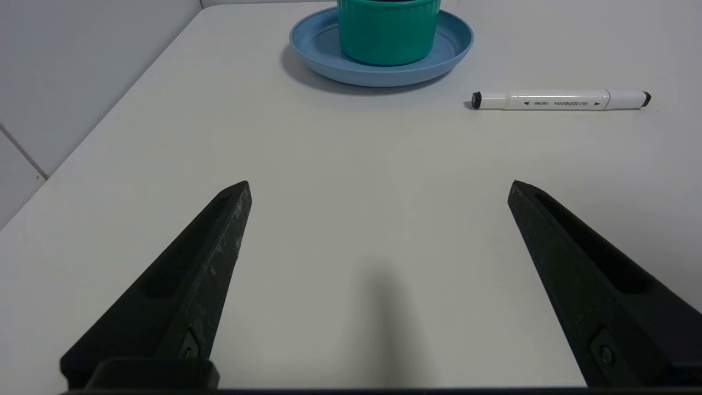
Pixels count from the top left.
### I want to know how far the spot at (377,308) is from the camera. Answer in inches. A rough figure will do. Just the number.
7

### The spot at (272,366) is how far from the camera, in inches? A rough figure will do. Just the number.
7

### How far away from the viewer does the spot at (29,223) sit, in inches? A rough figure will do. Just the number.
10

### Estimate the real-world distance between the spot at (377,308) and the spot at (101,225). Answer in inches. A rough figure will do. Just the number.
8

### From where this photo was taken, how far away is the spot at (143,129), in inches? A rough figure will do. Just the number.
13

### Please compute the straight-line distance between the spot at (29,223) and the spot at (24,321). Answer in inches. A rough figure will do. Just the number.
3

